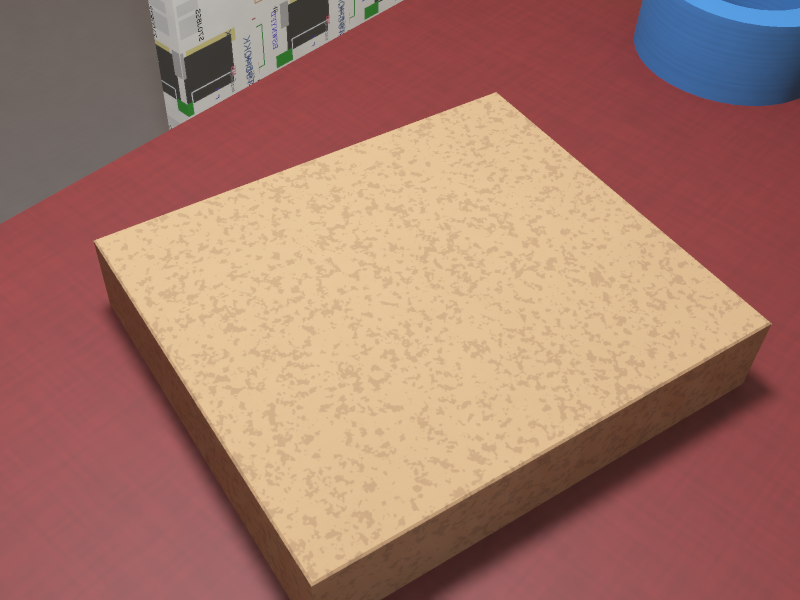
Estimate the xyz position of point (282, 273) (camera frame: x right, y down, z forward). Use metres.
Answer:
(-0.045, -0.010, 0.368)

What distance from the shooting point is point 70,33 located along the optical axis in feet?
6.692

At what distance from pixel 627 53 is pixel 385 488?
34.4 centimetres

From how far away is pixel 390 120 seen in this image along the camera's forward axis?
49.9 cm

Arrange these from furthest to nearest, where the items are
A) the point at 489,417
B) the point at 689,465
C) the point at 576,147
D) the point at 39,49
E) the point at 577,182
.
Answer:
1. the point at 39,49
2. the point at 576,147
3. the point at 577,182
4. the point at 689,465
5. the point at 489,417

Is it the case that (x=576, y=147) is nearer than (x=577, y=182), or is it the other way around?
(x=577, y=182)

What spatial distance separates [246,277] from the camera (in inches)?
14.39

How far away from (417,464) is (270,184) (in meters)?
0.149

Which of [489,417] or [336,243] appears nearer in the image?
[489,417]

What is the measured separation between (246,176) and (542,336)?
18.4cm

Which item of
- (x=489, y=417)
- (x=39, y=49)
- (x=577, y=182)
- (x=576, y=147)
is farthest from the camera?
(x=39, y=49)

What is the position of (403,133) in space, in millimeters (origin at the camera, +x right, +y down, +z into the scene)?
(2, -74, 430)

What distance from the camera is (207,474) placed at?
350mm

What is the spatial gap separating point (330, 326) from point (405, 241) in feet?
0.175

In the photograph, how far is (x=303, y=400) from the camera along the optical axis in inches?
12.89

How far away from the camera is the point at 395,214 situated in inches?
15.48

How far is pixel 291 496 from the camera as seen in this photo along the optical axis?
30.2 cm

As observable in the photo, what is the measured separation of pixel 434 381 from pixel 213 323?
3.27 inches

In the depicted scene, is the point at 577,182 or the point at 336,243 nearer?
the point at 336,243

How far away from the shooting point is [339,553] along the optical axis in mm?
289

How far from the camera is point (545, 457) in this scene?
32.0 centimetres

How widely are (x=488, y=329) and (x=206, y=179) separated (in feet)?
0.587

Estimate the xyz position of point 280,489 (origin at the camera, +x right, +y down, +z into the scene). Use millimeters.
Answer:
(-38, 60, 303)
